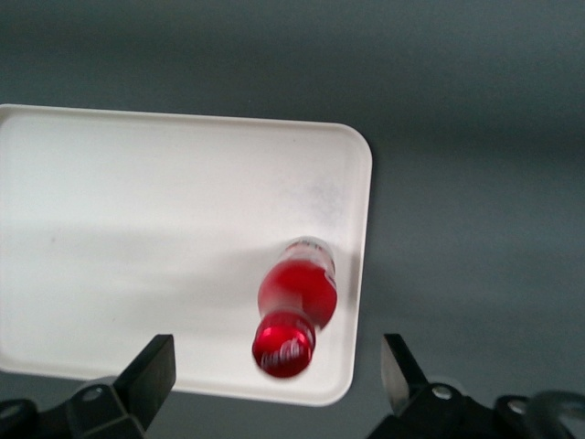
From where this photo was taken, how far away is point (519, 242)? Measure in centimeters. No need to be exact.
32 cm
Estimate the distance from the camera to the bottle. Measure in centimeters. No need to be exact.
16 cm
